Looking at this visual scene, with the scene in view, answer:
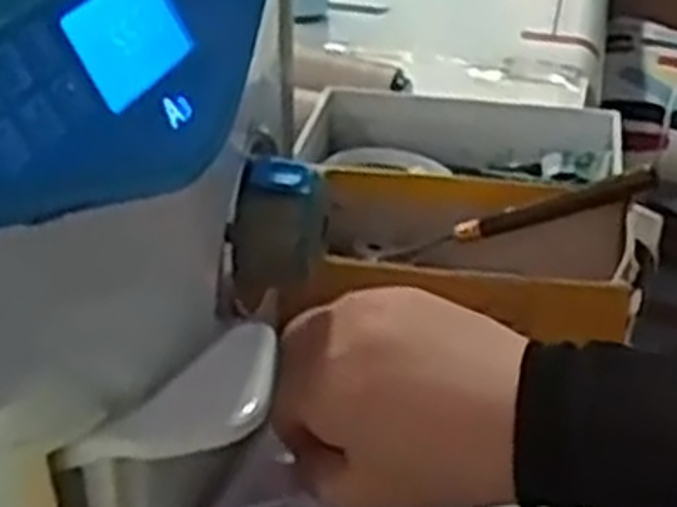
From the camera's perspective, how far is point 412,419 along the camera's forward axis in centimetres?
39.0

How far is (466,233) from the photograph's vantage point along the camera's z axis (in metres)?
0.540

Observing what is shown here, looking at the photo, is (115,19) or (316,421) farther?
(316,421)

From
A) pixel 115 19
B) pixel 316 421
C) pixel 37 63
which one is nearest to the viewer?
pixel 37 63

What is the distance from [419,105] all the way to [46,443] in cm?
35.3

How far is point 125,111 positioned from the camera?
0.312 m

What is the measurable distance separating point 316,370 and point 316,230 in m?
0.046

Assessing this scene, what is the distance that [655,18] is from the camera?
5.686 ft

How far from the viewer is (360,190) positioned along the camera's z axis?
1.847ft

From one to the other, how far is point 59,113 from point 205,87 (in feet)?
0.222

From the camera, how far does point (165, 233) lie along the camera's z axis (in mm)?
397

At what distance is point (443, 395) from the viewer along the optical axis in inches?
15.13

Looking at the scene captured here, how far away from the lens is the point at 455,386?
15.11 inches

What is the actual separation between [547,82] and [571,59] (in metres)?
0.055

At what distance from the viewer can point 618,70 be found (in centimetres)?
161.7

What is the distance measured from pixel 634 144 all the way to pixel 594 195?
1079 millimetres

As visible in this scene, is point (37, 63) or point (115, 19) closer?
point (37, 63)

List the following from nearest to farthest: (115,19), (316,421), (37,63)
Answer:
(37,63) → (115,19) → (316,421)

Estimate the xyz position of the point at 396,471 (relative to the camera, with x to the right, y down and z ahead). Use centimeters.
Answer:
(1.9, 7.1, 40.0)

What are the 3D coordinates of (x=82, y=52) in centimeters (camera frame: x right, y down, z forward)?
(-6.1, -4.9, 30.4)

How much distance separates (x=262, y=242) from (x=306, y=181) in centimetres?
2.4

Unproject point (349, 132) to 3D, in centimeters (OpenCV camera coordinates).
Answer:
(0.7, -6.5, 65.5)
